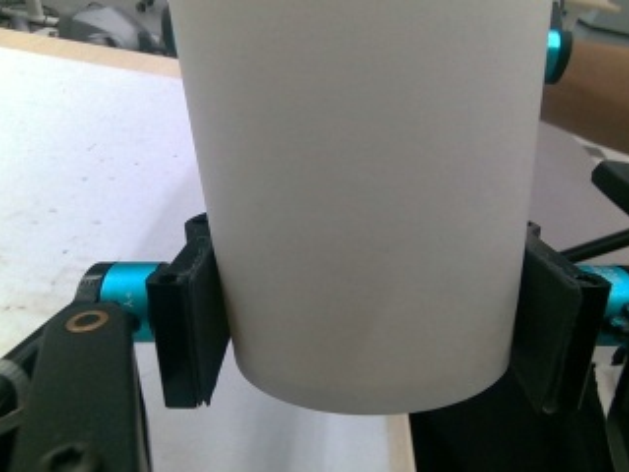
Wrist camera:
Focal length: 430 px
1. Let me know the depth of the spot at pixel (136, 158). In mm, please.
362 mm.
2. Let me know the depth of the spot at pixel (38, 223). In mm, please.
283 mm.
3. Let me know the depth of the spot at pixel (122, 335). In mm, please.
62 mm.
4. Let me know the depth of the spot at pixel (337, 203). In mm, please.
63 mm.
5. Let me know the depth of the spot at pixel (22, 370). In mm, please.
65 mm.
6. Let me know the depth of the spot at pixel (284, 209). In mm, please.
65 mm.
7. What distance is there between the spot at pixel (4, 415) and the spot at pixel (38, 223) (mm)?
266 mm.
